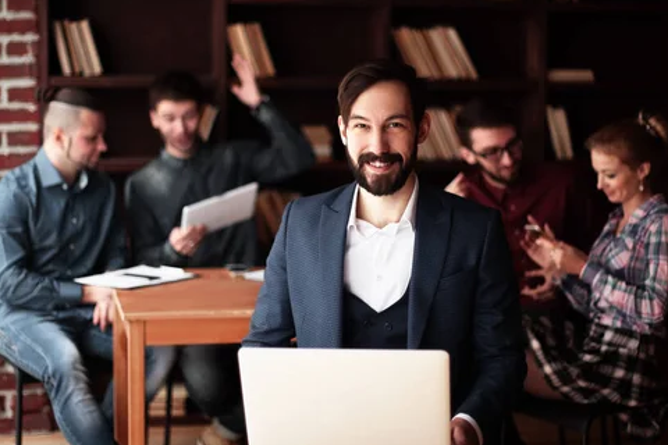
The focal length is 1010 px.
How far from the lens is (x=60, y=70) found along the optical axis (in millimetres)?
4144

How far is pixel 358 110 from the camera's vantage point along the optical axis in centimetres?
213

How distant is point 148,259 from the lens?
12.3ft

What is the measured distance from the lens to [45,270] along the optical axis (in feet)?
11.6

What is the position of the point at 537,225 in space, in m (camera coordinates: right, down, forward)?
(0.71, 0.01, 3.53)

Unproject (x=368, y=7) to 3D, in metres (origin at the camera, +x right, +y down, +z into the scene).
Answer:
(0.15, -0.95, 4.47)

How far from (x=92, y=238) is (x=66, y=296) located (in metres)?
0.33

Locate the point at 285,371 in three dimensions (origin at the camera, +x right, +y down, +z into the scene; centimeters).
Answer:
(-8, 26, 175)

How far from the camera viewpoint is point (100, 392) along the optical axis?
433cm

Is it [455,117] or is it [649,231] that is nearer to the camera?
[649,231]

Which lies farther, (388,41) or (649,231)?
(388,41)

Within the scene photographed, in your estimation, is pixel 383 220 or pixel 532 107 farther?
pixel 532 107

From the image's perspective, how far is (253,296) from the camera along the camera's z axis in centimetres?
298

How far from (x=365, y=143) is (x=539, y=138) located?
2.52 m

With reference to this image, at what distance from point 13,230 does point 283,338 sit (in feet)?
4.97

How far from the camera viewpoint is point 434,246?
7.00 feet

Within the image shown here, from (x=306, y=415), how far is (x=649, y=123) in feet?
6.44

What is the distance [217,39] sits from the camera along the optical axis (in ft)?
13.8

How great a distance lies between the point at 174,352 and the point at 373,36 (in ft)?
5.61

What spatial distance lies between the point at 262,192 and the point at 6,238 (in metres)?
1.29

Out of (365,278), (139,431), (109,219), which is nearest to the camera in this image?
(365,278)

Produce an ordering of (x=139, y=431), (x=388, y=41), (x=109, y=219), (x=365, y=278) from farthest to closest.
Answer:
(x=388, y=41) > (x=109, y=219) > (x=139, y=431) > (x=365, y=278)

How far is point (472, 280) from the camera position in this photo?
2138 millimetres
